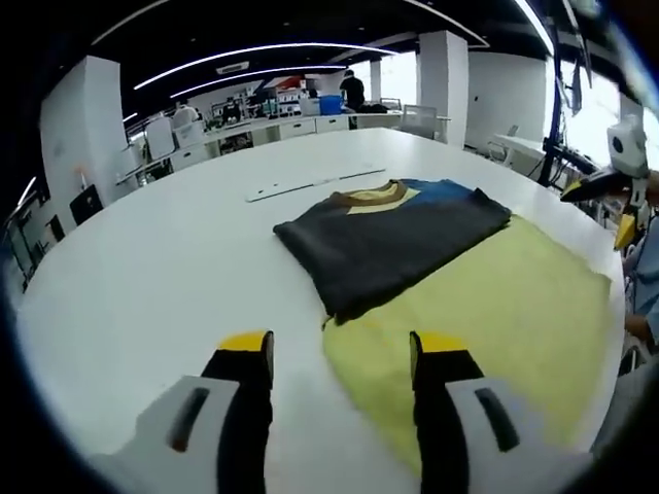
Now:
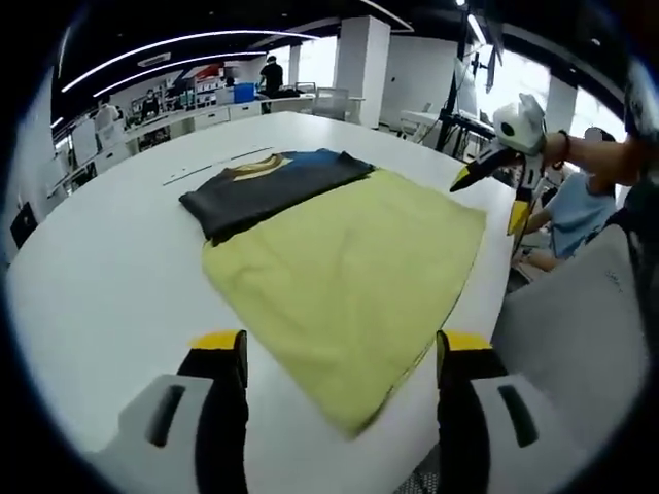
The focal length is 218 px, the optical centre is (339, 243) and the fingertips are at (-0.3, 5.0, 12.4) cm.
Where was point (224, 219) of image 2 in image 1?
[357, 284]
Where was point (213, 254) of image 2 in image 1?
[344, 343]
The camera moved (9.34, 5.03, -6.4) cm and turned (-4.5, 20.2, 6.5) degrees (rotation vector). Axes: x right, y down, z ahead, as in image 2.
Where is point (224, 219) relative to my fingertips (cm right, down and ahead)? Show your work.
Match in image 1: (357, 284)
Lens distortion: too large to triangulate
Depth by eye ≈ 24.5 cm
Right of the camera ≈ -14.3 cm
Down from the camera ≈ -3.0 cm
From the fingertips = (right, down, depth) - fingertips = (-14.3, -3.0, 24.5) - (-0.3, 5.0, 12.4) = (-14.0, -8.0, 12.1) cm
Would closing now pinch that exact spot? no
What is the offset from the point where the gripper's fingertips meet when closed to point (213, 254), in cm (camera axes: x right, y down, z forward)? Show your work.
Match in image 1: (344, 343)
Lens distortion: large, but it mostly cancels out here
Without the rotation = (344, 343) rotated by (4.5, -20.2, -6.5) degrees = (277, 330)
Parallax in y = 330 - 254 = 76 px
Pixels from centre = 330 - 243 = 87 px
Depth = (focal length · move down - pixels from centre · move ahead) / parallax = (218 · 5.03 - 87 · (-6.4)) / 76 = (1096.54 - (-556.8)) / 76 = 1653.34 / 76 = 21.8 cm
Right of the camera ≈ -14.3 cm
Down from the camera ≈ 1.3 cm
From the fingertips = (right, down, depth) - fingertips = (-14.3, 1.3, 21.8) - (-0.3, 5.0, 12.4) = (-14.0, -3.7, 9.4) cm
Would closing now pinch that exact spot? no
